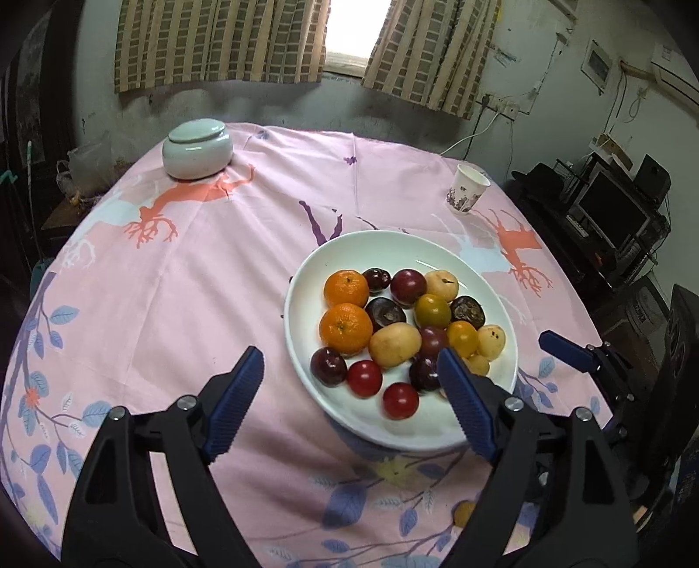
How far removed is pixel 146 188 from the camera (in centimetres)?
34.8

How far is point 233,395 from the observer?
0.084 metres

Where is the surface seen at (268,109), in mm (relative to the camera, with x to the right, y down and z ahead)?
(-334, -692, 914)

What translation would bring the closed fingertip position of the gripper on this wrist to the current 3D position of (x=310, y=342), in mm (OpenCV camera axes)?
(-35, 24, 106)

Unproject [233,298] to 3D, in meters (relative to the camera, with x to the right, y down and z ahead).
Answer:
(-0.122, 0.022, 0.262)

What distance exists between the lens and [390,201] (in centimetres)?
45.8

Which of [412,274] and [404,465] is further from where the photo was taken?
[412,274]

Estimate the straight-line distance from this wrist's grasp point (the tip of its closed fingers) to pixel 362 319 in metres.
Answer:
0.097

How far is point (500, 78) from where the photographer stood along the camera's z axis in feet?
2.715

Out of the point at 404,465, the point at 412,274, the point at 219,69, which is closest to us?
the point at 404,465

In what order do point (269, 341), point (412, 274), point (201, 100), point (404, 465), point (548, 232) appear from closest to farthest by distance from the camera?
point (404, 465) < point (269, 341) < point (412, 274) < point (201, 100) < point (548, 232)

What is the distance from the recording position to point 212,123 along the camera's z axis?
377 millimetres

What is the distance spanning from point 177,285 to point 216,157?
0.852ft

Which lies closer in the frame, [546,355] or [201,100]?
[546,355]

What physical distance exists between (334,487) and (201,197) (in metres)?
0.415

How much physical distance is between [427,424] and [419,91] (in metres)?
1.005

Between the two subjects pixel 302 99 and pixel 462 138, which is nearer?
pixel 302 99

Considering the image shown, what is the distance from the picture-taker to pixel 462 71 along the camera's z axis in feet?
2.354

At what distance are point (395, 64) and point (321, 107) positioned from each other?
349mm

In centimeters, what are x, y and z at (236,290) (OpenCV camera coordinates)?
(-12.1, 1.4, 26.9)

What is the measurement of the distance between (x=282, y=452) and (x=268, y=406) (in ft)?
0.136

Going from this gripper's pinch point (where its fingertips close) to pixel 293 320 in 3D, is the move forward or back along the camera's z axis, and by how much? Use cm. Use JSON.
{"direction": "forward", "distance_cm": 10.0}

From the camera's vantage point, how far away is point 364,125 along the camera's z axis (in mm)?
1013

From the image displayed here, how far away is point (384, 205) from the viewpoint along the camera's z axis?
1.457 feet

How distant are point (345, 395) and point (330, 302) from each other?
3.55 inches

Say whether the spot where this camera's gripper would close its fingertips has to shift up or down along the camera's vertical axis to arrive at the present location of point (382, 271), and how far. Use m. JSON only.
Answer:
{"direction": "up", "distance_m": 0.041}

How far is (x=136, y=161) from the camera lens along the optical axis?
2.983 feet
